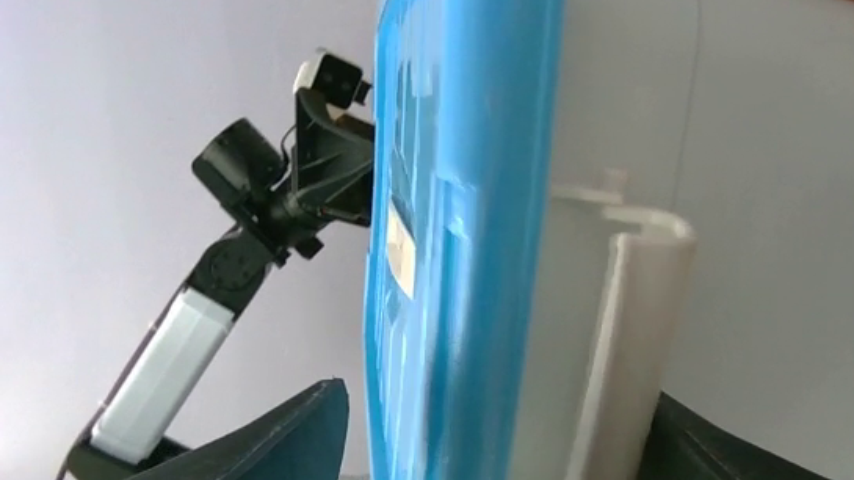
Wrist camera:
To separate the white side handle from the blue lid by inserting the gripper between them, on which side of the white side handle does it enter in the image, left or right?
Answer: left
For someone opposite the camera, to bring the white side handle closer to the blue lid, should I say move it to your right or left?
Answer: right
